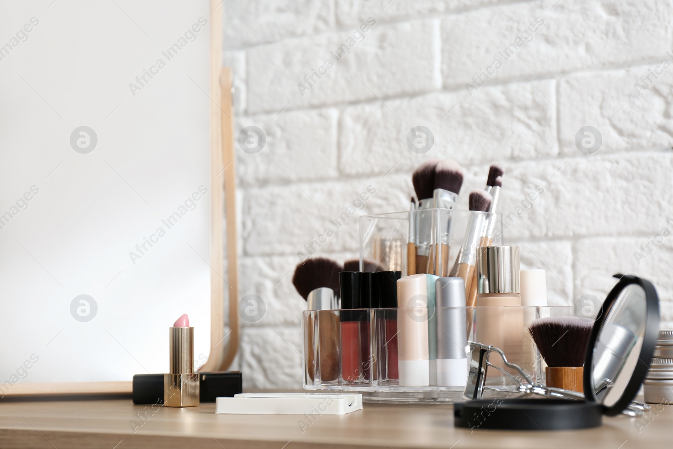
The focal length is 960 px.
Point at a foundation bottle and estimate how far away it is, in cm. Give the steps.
Location: (500, 301)
Edges: (494, 246), (508, 370)
Apparent size = sqrt((508 - 494)^2 + (370 - 246)^2) = 125 px
True size ≈ 10.0 cm
Distance from the camera = focal length * true size / apparent size = 960 * 10.0 / 125 = 76.8 cm
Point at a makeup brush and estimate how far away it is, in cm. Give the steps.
Location: (320, 299)
Edges: (316, 257), (324, 380)
Apparent size = sqrt((324 - 316)^2 + (380 - 257)^2) = 123 px
True size ≈ 10.9 cm
Distance from the camera = focal length * true size / apparent size = 960 * 10.9 / 123 = 85.1 cm
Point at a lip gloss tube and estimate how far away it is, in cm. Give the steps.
Location: (413, 332)
Edges: (412, 275), (413, 386)
Apparent size = sqrt((413 - 412)^2 + (386 - 275)^2) = 111 px
True size ≈ 8.8 cm
Distance from the camera = focal length * true size / apparent size = 960 * 8.8 / 111 = 76.1 cm
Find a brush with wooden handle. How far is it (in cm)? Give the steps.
Location: (442, 219)
Edges: (437, 274), (450, 159)
Apparent size = sqrt((450 - 437)^2 + (274 - 159)^2) = 116 px
True size ≈ 10.4 cm
Distance from the camera = focal length * true size / apparent size = 960 * 10.4 / 116 = 86.1 cm
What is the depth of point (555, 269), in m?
0.938
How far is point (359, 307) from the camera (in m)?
0.807
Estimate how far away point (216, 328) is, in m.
1.026
